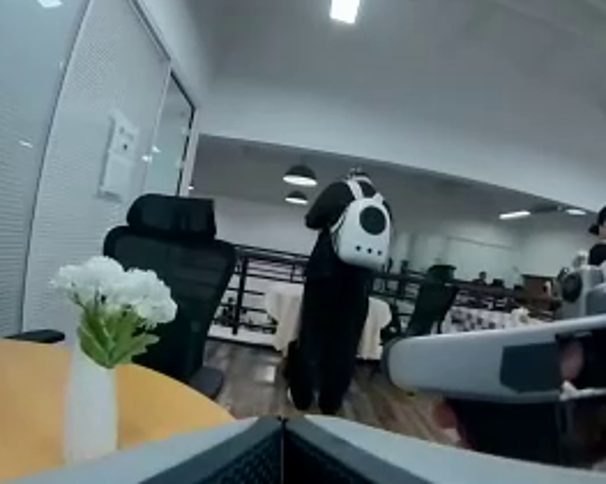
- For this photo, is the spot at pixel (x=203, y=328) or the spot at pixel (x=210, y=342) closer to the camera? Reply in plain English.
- Pretty sure it's the spot at pixel (x=203, y=328).
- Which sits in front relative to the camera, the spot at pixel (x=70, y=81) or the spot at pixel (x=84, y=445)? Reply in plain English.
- The closer one is the spot at pixel (x=84, y=445).
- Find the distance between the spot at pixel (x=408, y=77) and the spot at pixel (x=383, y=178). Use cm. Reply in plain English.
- Roughly 134 centimeters.
